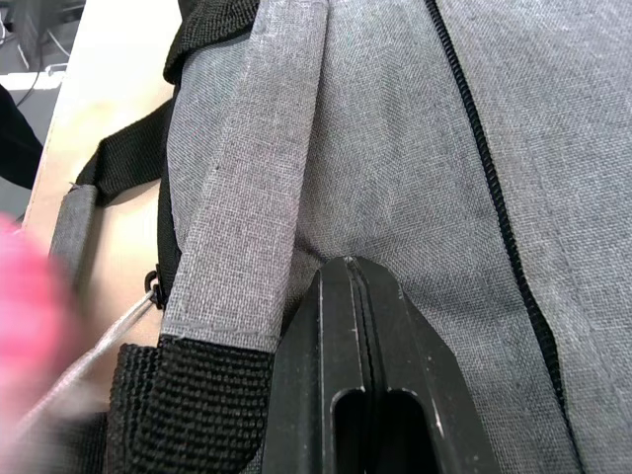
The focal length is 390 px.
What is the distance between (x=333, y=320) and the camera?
0.220 ft

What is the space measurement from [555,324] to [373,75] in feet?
0.249

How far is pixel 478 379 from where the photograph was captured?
0.252ft

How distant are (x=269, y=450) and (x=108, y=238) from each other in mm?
123

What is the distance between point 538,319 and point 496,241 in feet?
0.058

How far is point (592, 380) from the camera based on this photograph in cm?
6.8

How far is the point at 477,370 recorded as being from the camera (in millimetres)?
77

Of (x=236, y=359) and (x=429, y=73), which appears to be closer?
(x=236, y=359)

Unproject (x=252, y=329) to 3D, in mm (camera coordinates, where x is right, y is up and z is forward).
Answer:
(-13, -19, 76)

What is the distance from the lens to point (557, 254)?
77 millimetres

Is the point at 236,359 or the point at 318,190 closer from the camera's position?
the point at 236,359

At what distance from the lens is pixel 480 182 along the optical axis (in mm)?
88

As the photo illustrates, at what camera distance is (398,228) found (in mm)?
95

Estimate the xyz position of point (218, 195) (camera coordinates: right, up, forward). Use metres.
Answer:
(-0.022, 0.009, 0.086)

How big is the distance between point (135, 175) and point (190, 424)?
11.6cm

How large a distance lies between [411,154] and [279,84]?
40mm

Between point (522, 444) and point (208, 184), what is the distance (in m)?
0.082

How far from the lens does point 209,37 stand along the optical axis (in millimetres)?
127

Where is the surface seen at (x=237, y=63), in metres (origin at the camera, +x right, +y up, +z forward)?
(-0.025, 0.052, 0.117)

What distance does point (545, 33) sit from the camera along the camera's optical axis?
96mm

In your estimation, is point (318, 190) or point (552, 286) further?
point (318, 190)
